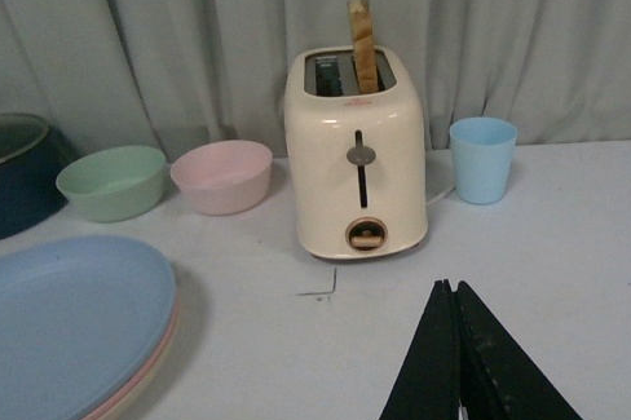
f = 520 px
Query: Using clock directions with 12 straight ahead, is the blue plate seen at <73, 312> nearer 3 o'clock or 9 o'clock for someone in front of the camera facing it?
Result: 3 o'clock
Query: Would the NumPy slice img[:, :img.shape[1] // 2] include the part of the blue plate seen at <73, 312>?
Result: yes
